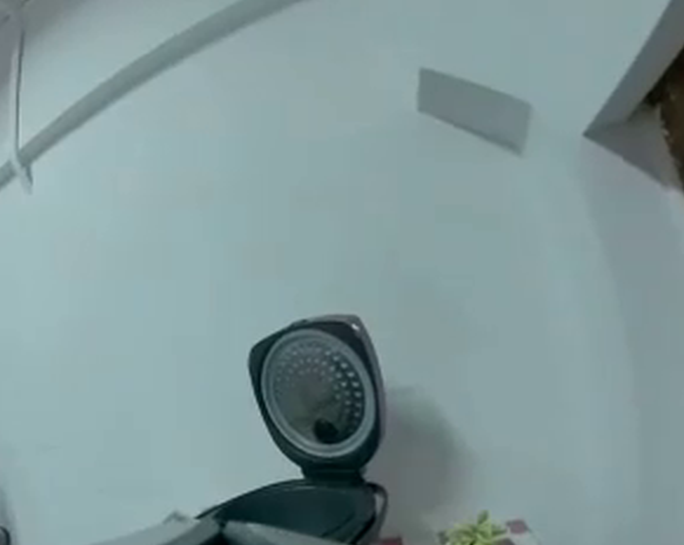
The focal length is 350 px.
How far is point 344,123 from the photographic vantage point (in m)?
0.835

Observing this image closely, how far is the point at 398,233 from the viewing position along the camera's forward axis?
76.9cm

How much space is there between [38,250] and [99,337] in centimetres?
43.1

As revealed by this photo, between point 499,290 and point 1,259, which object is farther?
point 1,259

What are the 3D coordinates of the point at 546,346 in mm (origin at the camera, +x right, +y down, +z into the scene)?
(407, 127, 687)

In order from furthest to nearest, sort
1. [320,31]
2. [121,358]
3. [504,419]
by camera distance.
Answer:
[320,31]
[121,358]
[504,419]

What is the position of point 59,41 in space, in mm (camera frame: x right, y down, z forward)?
(-973, -969, 1011)

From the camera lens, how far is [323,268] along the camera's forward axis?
77.3cm

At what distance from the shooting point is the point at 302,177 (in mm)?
821

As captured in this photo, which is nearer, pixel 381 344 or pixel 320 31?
pixel 381 344

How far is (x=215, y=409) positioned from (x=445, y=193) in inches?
27.31

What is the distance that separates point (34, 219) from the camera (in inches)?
36.68

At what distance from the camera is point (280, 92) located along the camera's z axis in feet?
2.870

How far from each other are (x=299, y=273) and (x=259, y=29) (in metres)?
0.714

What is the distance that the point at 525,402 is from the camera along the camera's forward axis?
2.200 feet

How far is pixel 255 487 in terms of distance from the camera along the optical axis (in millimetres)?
684

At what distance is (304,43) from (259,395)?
2.886ft

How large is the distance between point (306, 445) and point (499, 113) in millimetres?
725

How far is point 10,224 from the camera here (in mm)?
950

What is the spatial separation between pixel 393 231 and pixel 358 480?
0.491 meters

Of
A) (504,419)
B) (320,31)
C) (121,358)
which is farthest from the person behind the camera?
(320,31)

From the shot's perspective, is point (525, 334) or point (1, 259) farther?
point (1, 259)

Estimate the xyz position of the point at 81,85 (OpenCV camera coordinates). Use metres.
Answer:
(-0.787, -0.667, 0.930)
